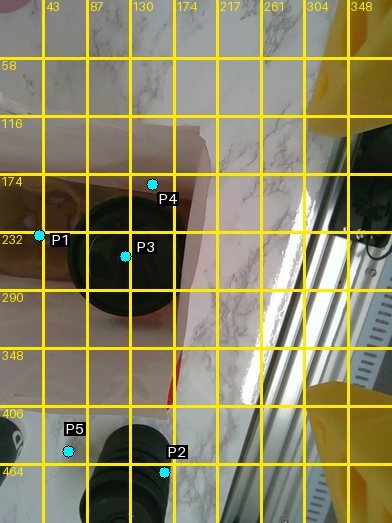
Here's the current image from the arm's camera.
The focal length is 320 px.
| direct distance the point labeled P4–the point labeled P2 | 0.317 meters |
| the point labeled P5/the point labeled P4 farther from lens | the point labeled P5 |
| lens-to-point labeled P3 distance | 0.225 meters |
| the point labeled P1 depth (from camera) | 0.370 meters |
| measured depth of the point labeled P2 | 0.361 meters |
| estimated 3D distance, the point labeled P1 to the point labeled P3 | 0.199 meters |
